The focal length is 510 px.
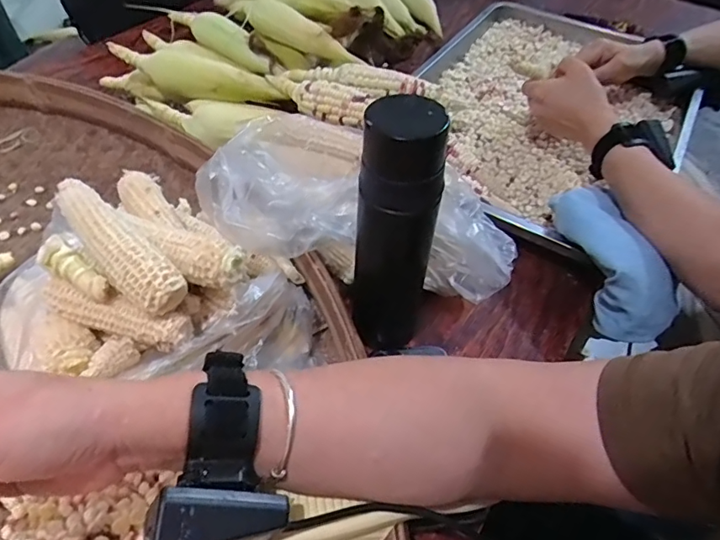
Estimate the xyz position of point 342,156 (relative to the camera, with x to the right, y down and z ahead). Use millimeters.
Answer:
(-19, -122, 548)

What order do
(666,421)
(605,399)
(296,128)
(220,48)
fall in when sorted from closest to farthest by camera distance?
(666,421), (605,399), (296,128), (220,48)

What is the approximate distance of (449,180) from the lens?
0.533 metres

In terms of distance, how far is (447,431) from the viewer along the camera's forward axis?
311mm

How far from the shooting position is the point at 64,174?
2.147 feet

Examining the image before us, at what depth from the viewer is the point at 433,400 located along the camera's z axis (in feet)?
1.025

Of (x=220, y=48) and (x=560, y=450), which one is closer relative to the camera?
(x=560, y=450)

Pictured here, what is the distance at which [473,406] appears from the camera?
1.034 feet

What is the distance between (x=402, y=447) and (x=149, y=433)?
0.459 feet

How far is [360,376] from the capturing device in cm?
31.3

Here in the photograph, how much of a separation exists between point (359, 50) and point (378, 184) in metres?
0.679

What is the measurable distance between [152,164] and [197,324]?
0.327 metres

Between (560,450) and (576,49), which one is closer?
(560,450)

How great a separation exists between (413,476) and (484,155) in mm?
531

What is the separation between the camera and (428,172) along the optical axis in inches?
14.12

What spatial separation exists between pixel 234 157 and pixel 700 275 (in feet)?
1.479

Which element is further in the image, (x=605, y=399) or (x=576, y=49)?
(x=576, y=49)

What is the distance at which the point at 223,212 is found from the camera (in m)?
0.457

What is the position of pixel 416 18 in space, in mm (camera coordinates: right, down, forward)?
(116, -517, 1045)

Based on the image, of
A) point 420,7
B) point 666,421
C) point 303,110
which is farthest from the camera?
point 420,7

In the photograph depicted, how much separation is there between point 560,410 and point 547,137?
574 millimetres

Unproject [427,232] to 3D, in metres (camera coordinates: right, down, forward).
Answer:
(0.056, -0.031, 0.422)
